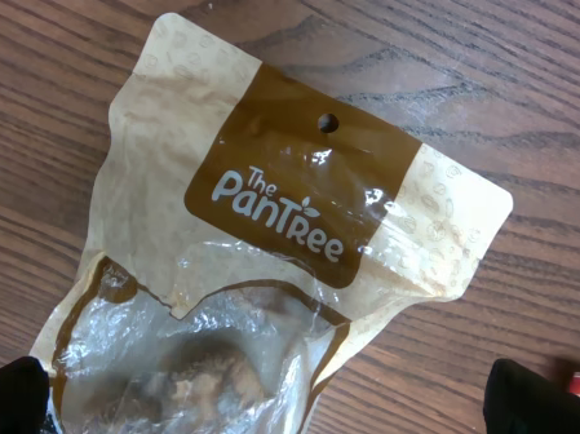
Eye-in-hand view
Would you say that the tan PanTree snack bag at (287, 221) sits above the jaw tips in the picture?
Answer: yes
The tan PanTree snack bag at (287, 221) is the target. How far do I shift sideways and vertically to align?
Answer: right by 1.1 cm, then up by 0.8 cm
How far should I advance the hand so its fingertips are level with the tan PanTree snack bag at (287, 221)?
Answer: approximately 7.0 cm
